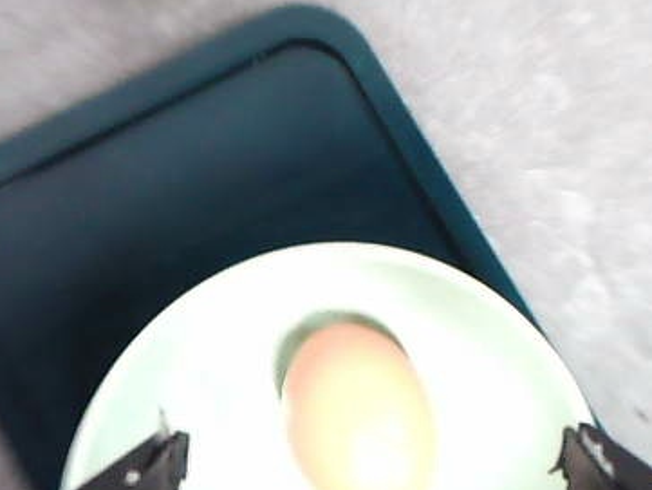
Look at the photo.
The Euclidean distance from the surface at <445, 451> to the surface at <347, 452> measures 3.4 centimetres.
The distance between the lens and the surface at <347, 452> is 24.2 centimetres.
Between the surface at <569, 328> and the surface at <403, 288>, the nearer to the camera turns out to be the surface at <403, 288>.
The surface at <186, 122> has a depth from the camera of 28.4 centimetres.
